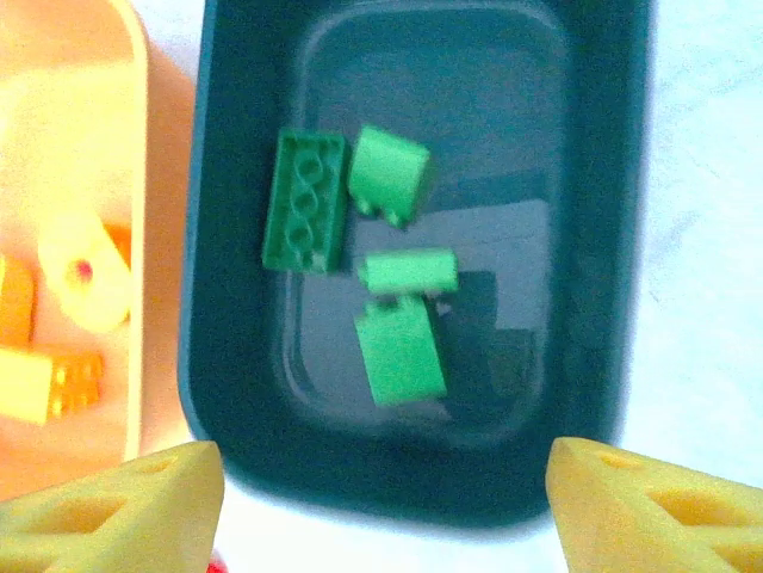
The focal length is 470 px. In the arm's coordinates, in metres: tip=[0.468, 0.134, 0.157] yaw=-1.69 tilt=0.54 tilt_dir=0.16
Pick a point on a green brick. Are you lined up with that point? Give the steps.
Green brick: at (396, 334)
Spot straight below the gripper: (423, 386)
Offset right in the image ≈ -0.012 m
Offset up in the image ≈ 0.022 m
Image right, in the arm's axes = (cos(yaw), sin(yaw)) = (cos(-1.69), sin(-1.69)) = (-0.119, -0.993)
Image up, in the arm's axes = (-sin(yaw), cos(yaw)) = (0.993, -0.119)
Move = offset right × image right + offset up × image up = -0.012 × (-0.119, -0.993) + 0.022 × (0.993, -0.119) = (0.023, 0.009) m
Target = tip + move = (0.468, 0.134) + (0.023, 0.009) = (0.491, 0.143) m
Distance to move = √(0.023² + 0.009²) = 0.025 m
Lined up (within 0.02 m)? 0.025 ≥ 0.02, so no
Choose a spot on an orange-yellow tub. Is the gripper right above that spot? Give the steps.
Orange-yellow tub: at (97, 106)
Spot straight below the gripper: (423, 386)
Offset right in the image ≈ -0.184 m
Offset up in the image ≈ 0.150 m
Image right, in the arm's axes = (cos(yaw), sin(yaw)) = (cos(-1.69), sin(-1.69)) = (-0.119, -0.993)
Image up, in the arm's axes = (-sin(yaw), cos(yaw)) = (0.993, -0.119)
Move = offset right × image right + offset up × image up = -0.184 × (-0.119, -0.993) + 0.150 × (0.993, -0.119) = (0.171, 0.165) m
Target = tip + move = (0.468, 0.134) + (0.171, 0.165) = (0.639, 0.299) m
Distance to move = √(0.171² + 0.165²) = 0.238 m
Lined up (within 0.02 m)? 0.238 ≥ 0.02, so no
